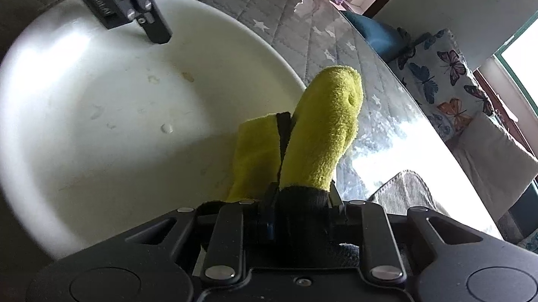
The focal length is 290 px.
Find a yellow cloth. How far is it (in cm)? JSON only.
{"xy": [325, 114], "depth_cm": 12.4}
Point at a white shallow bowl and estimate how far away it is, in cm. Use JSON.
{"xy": [119, 128], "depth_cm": 15.3}
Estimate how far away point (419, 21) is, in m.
1.760
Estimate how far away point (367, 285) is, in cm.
5.3
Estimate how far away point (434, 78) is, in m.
1.550
